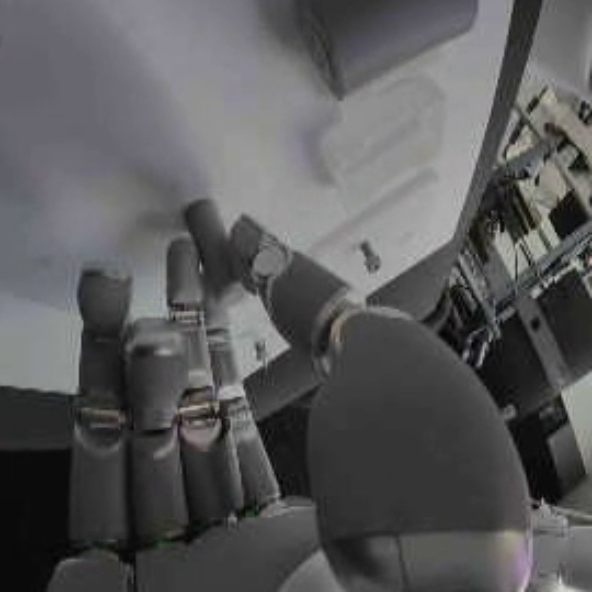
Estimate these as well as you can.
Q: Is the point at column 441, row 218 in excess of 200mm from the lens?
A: Yep.
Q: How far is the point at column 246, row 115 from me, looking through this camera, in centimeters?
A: The point at column 246, row 115 sits about 12.2cm away.
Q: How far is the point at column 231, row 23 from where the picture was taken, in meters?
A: Roughly 0.090m from the viewpoint.
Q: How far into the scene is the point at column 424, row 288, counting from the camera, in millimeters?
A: 483mm.
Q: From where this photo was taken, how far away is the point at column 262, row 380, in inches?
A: 18.0in, roughly.
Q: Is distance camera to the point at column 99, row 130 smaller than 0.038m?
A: Nope.
